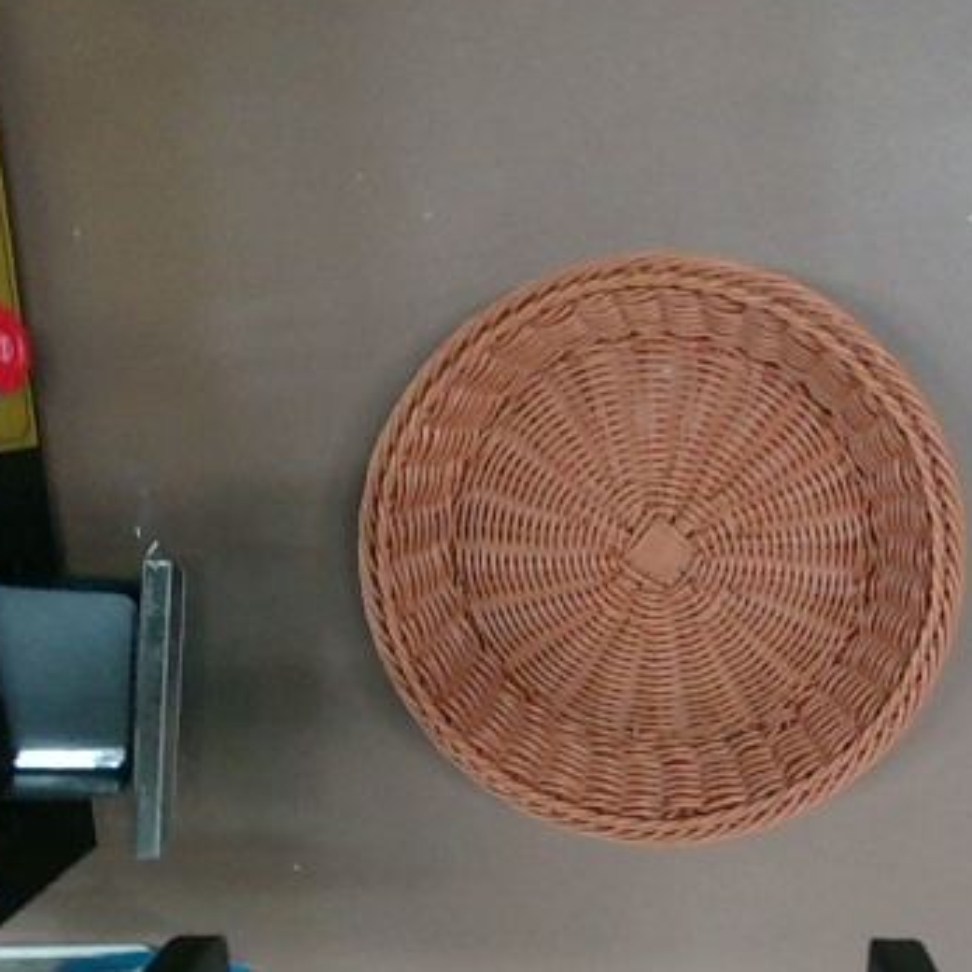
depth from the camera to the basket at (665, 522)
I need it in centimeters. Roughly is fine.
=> 56 cm
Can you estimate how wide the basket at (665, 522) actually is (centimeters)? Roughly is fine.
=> 29 cm
